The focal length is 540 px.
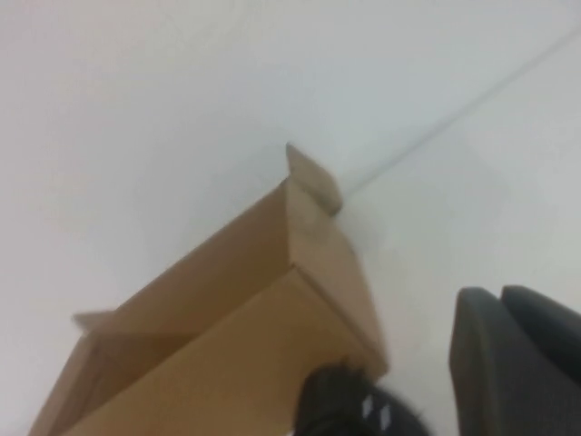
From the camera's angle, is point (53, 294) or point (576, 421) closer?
point (576, 421)

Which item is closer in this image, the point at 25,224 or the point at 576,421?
the point at 576,421

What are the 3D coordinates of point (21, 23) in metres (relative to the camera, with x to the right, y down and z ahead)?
(-0.258, -0.198, 0.543)

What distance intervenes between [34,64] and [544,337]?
56.1cm

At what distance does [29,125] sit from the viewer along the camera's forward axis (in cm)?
54.5

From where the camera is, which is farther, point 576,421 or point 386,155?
point 386,155

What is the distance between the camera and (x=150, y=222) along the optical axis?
53.0 cm

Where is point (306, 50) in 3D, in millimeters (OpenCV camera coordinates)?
(22, -158, 500)

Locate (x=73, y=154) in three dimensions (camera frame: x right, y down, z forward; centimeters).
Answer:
(-20.5, -6.8, 53.9)

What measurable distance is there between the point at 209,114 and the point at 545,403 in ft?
1.55

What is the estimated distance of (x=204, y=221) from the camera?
1.712 feet

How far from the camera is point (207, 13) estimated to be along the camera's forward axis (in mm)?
511

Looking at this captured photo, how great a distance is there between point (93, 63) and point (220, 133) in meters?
0.14

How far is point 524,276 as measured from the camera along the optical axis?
38.6 centimetres

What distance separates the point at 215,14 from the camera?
1.674 feet

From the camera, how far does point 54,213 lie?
54.6cm

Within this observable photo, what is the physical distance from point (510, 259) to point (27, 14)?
0.50 meters

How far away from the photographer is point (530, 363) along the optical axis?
8.4 cm

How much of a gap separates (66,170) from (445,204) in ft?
1.19

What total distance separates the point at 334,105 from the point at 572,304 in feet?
0.85

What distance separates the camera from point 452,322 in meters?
0.40
